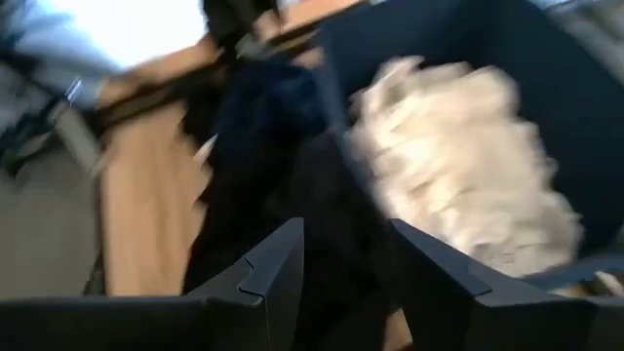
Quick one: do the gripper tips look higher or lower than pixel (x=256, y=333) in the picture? Higher.
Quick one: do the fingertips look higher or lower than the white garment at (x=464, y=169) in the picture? Lower.
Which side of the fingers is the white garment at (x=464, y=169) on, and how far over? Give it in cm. 18.4 centimetres right.
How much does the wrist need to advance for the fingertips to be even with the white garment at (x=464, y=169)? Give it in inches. 11.5 inches.
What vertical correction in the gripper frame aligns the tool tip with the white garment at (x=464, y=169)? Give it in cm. 7.9 centimetres down.
